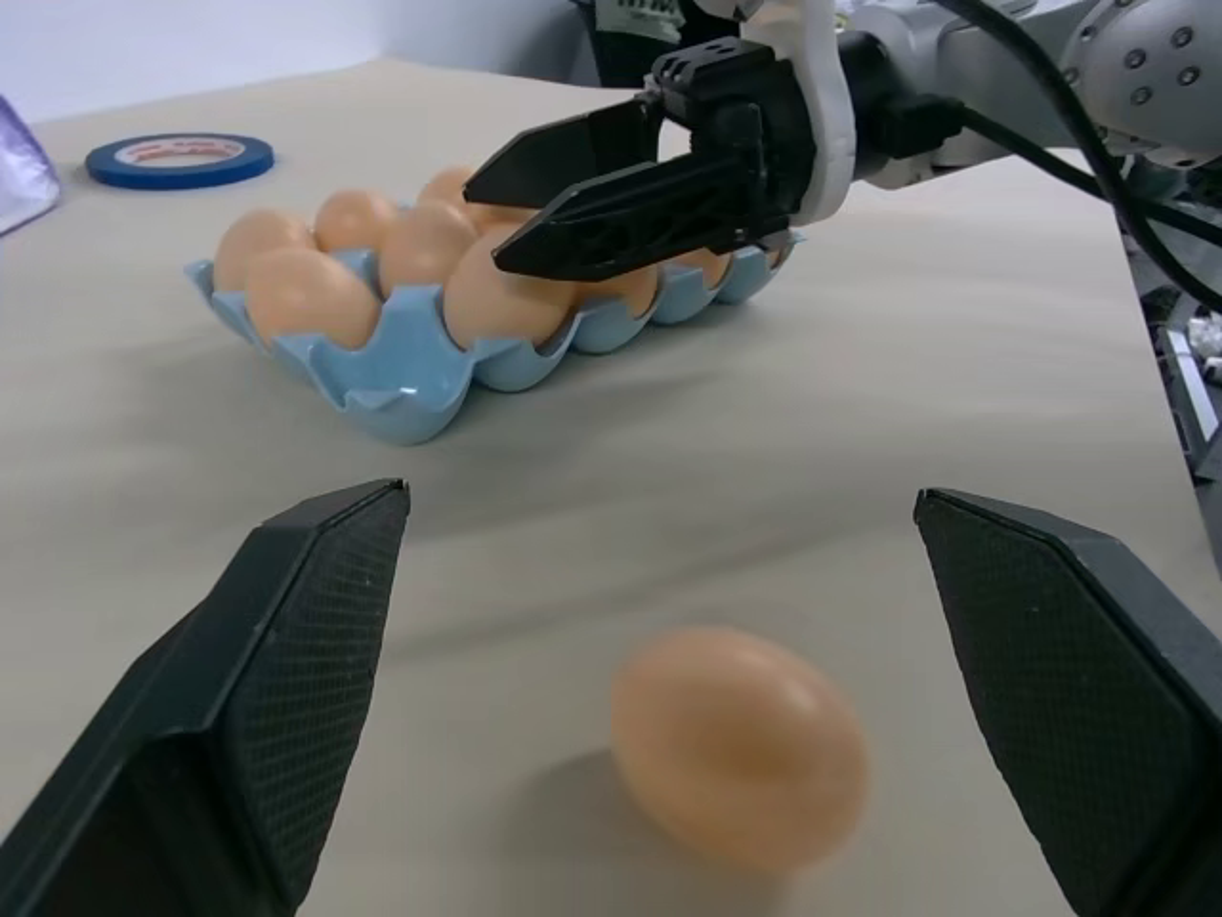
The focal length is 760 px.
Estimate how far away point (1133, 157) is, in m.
0.246
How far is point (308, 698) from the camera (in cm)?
7.0
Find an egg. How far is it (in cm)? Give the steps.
Pixel: (741, 746)
Endpoints: (642, 651), (838, 847)
Size in pixels = sqrt((838 - 642)^2 + (847 - 651)^2) = 277 px
Actual size: about 4.8 cm
Distance = focal length * actual size / size in pixels = 760 * 4.8 / 277 = 13.2 cm
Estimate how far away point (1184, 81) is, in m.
0.226
